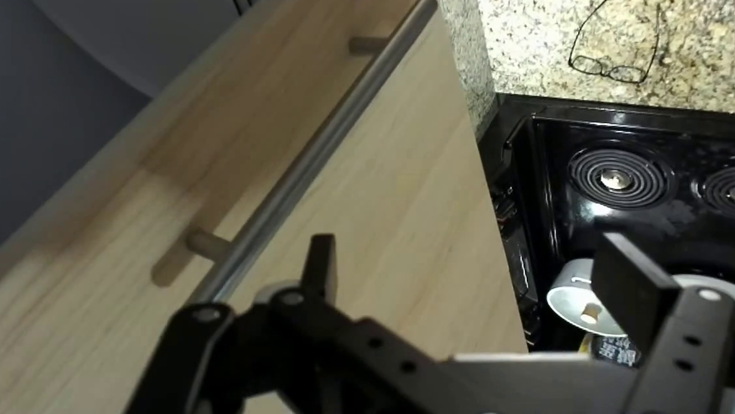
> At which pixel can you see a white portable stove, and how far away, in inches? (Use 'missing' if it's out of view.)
missing
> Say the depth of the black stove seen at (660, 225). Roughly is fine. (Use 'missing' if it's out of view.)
It's 44 inches away.
